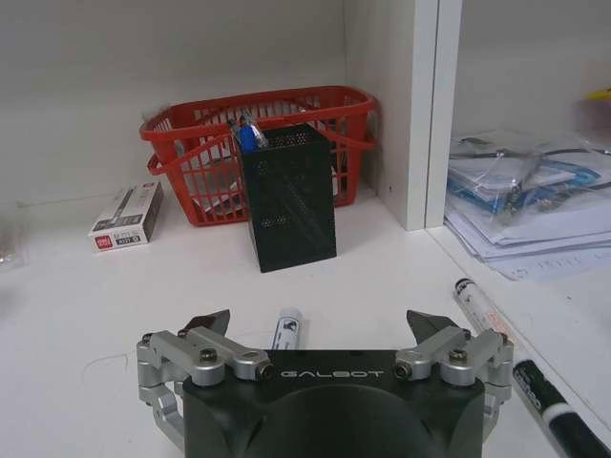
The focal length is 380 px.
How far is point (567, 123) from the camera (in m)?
0.600
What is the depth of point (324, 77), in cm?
52.1
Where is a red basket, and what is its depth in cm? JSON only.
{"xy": [216, 179], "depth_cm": 39.2}
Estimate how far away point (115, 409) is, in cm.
22.4
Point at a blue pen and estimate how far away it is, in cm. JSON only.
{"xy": [249, 139], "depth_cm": 27.9}
